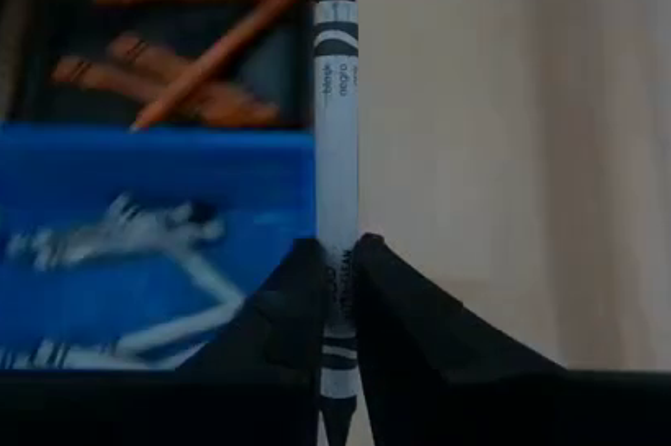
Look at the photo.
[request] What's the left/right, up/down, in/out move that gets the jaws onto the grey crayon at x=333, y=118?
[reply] left 0.2 cm, then up 3.0 cm, then forward 0.0 cm
